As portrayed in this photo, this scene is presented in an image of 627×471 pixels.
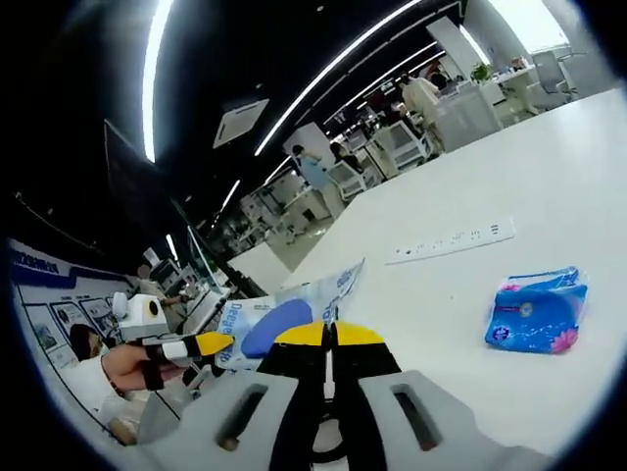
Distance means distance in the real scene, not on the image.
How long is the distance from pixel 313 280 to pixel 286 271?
5.427 feet

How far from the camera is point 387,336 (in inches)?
11.28

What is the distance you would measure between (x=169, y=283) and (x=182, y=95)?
384.1 cm

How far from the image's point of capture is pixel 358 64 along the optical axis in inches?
155.80

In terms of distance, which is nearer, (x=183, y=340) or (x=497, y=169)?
(x=183, y=340)

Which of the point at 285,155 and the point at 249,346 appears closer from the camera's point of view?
the point at 249,346

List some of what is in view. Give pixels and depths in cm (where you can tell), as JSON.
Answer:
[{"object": "counter", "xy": [509, 167]}, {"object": "white power strip", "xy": [451, 241], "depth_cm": 35.6}]

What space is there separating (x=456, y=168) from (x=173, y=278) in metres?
5.14

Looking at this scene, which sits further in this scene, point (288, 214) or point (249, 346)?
point (288, 214)

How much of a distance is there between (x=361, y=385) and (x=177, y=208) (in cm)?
83.5

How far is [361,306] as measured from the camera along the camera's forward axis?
391 millimetres

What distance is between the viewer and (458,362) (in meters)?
0.17

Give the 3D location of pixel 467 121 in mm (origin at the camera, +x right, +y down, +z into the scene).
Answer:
(947, -712, 991)

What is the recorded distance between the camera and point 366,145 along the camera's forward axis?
327.6cm

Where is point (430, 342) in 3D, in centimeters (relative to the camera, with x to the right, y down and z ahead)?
(14.4, 15.6, 22.4)

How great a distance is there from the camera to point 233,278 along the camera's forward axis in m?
0.75

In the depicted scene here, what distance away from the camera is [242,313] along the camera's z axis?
0.24m

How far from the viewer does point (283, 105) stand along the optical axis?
3.77 meters
